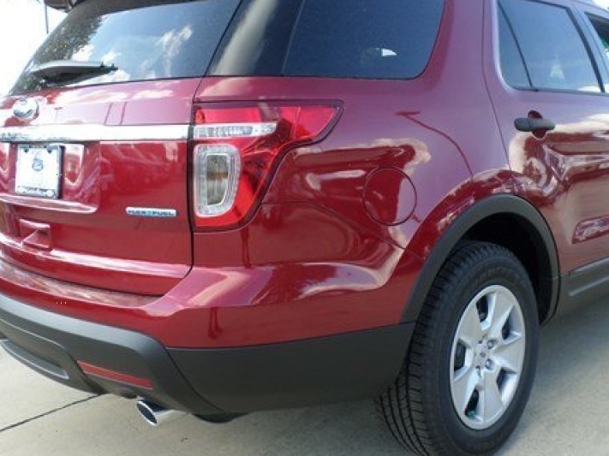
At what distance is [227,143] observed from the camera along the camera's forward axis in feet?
5.81

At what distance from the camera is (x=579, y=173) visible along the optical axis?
9.06 feet

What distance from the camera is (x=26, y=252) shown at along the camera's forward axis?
2.31 m

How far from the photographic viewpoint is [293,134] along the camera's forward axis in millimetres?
1798

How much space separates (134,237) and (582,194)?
1.91m

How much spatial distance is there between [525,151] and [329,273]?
1075 millimetres

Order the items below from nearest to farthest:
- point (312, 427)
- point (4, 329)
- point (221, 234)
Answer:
point (221, 234), point (4, 329), point (312, 427)

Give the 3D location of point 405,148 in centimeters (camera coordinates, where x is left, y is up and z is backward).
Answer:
(-31, 25, -200)

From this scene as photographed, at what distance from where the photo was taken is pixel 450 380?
2.20 m

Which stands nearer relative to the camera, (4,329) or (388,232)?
(388,232)

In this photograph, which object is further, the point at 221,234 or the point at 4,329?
the point at 4,329

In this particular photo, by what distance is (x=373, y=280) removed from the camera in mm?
1942

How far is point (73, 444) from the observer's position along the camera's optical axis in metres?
2.72

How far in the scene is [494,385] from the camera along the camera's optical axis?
7.99 ft

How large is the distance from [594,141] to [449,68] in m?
1.02

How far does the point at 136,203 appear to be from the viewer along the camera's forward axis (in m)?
1.91

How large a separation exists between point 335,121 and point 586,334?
2.53 metres

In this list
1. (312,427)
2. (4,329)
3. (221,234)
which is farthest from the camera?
(312,427)

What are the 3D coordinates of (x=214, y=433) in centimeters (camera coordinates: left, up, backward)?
(37, -85, -276)

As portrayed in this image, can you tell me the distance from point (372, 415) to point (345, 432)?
198mm

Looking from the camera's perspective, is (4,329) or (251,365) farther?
(4,329)

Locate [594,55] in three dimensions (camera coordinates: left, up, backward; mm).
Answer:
(-1465, 873, -3223)

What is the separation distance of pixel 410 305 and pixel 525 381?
834 mm
